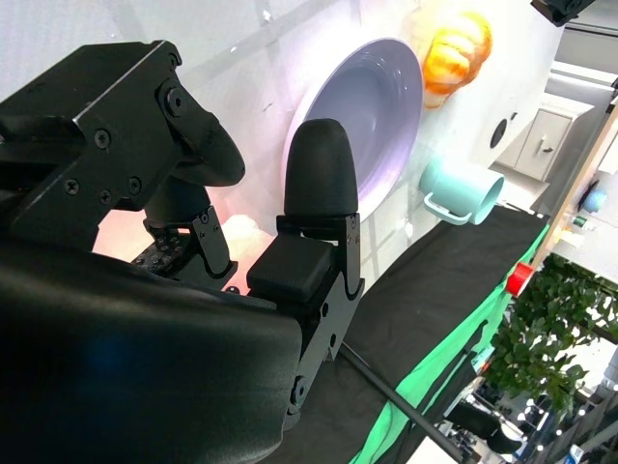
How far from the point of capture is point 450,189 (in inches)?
20.74

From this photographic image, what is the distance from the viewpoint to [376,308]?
3.088ft

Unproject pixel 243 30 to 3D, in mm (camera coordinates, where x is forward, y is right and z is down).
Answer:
(248, -44, -134)

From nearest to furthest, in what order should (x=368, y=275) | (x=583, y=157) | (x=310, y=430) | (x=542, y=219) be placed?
(x=368, y=275)
(x=310, y=430)
(x=542, y=219)
(x=583, y=157)

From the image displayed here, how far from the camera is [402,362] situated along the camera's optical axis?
85.8 centimetres

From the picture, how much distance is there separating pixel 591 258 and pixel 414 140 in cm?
241.1

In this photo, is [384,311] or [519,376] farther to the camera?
[519,376]

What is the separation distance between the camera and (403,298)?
0.96 meters

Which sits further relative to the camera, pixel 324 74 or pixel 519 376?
pixel 519 376

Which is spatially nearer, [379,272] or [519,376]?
[379,272]

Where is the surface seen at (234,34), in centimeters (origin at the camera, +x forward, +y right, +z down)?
(24.3, -5.0, -12.9)

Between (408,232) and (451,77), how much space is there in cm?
28.8

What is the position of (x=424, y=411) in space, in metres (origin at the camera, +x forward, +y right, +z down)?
(1.085, 0.323, 0.506)

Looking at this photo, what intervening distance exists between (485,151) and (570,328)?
3.55 meters

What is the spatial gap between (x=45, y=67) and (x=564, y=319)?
420.1 centimetres

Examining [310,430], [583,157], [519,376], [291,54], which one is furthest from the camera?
[519,376]

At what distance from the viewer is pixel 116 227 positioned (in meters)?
0.24

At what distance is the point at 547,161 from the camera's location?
188.4cm

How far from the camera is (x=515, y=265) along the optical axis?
3.372 ft

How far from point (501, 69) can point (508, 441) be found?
3.03 m

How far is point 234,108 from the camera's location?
0.27m

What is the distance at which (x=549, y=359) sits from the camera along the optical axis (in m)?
3.46

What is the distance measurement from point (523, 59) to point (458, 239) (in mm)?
525
